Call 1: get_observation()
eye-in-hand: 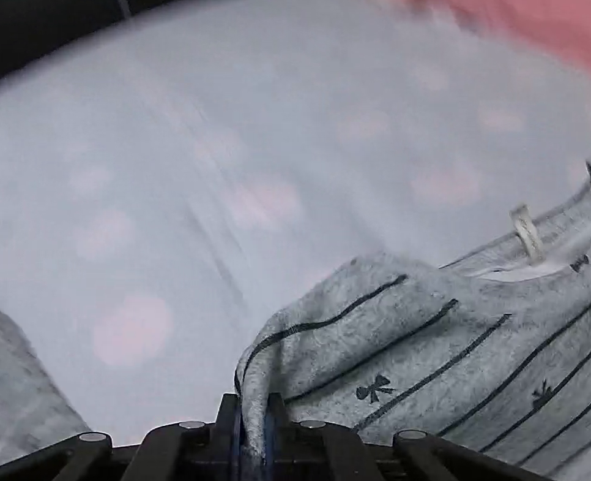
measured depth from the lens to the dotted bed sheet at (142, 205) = 481 mm
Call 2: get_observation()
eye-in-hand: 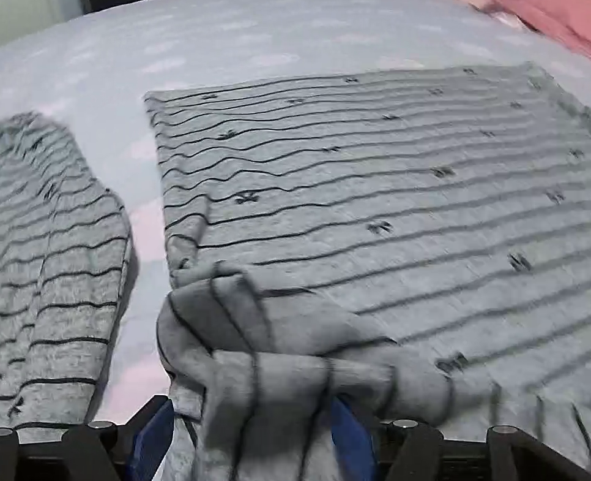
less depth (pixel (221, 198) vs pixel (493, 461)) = pixel (493, 461)
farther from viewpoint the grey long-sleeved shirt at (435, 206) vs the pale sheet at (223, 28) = the pale sheet
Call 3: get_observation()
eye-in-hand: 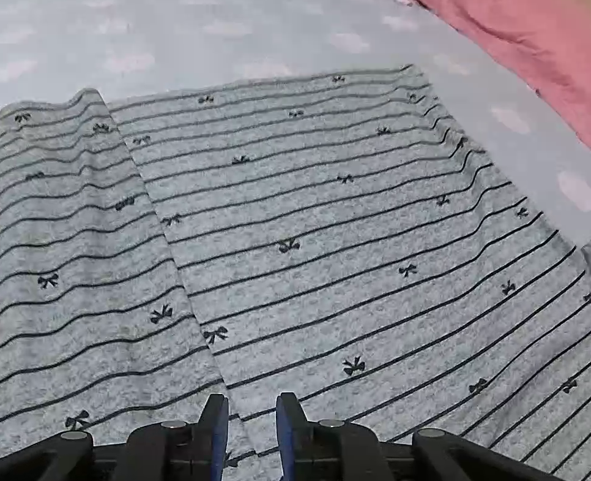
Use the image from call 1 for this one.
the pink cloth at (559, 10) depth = 685 mm
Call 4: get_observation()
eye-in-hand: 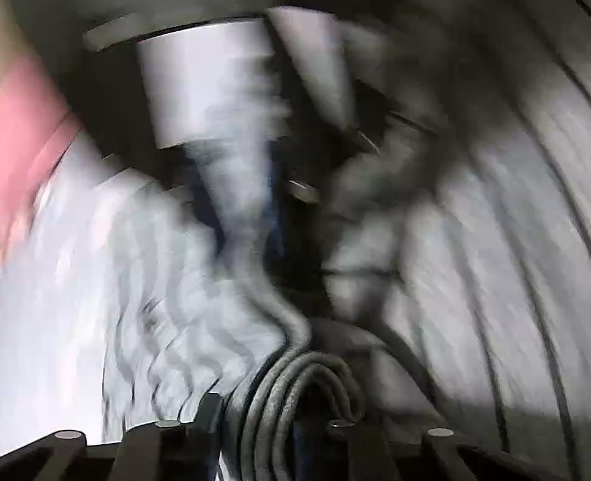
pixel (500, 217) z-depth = 145 mm
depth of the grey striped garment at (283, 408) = 124 mm
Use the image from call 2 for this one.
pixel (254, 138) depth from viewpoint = 407 mm
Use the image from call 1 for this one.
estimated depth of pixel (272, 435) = 105 mm
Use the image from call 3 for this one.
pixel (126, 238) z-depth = 350 mm
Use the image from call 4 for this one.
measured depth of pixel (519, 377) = 125 mm
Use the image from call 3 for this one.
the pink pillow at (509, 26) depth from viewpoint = 715 mm
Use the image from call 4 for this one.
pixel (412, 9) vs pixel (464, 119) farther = pixel (412, 9)
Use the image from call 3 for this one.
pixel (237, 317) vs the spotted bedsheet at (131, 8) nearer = pixel (237, 317)
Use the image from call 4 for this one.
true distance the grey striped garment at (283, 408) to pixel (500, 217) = 93 mm
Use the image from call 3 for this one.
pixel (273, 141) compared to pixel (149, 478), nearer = pixel (149, 478)
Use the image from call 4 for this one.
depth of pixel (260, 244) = 166 mm
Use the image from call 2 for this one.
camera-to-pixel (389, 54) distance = 605 mm
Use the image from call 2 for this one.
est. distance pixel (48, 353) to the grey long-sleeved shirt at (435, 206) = 278 mm
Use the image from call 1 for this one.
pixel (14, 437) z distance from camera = 264 mm
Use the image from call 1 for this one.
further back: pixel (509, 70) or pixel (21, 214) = pixel (509, 70)
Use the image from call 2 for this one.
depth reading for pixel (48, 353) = 223 mm
